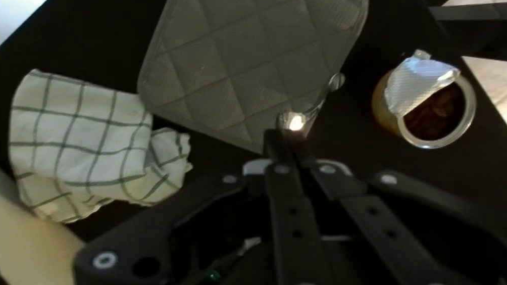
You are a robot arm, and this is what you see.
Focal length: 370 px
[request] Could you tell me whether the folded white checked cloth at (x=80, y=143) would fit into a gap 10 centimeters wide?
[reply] No.
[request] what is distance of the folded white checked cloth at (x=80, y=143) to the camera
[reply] 393 millimeters.
